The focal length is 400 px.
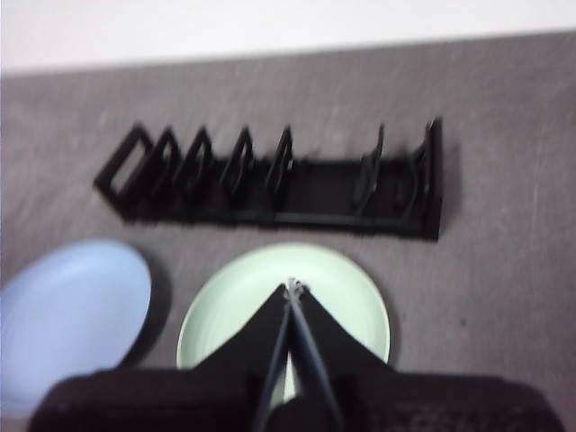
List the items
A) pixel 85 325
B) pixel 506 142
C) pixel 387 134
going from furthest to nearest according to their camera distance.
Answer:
pixel 387 134
pixel 506 142
pixel 85 325

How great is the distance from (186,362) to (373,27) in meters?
0.613

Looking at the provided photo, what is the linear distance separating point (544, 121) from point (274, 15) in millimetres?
473

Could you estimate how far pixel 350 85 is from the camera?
660mm

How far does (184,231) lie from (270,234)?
0.115m

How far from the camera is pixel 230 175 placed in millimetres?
494

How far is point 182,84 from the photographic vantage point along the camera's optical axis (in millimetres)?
764

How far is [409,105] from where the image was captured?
598mm

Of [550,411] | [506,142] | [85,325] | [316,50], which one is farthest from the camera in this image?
[316,50]

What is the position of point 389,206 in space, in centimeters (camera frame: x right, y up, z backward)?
(11.0, 1.0, -47.4)

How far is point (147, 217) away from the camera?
1.753 ft

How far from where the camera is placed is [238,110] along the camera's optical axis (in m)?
0.674

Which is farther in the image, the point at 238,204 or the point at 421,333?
the point at 238,204

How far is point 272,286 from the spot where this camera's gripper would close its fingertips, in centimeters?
31.9

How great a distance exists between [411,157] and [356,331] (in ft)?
0.728

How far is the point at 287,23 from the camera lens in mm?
734

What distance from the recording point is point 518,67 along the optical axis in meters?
0.604

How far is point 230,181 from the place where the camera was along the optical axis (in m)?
0.521

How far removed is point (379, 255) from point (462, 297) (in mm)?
93

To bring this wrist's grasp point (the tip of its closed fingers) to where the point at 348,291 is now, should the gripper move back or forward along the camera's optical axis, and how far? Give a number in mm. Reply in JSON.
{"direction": "forward", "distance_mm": 288}

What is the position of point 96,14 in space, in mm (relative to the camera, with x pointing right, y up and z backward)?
(-386, 389, -792)

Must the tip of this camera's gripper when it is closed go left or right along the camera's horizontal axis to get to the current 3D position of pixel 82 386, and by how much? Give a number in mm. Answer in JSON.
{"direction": "left", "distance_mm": 28}

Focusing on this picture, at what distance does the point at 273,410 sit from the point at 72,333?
450 millimetres

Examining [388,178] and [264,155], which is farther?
[264,155]

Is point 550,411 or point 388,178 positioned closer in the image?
point 550,411

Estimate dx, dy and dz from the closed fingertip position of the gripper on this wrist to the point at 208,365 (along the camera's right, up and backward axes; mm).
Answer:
(-17, -4, 54)

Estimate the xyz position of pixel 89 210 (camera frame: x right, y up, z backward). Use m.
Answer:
(-0.293, 0.006, -0.581)
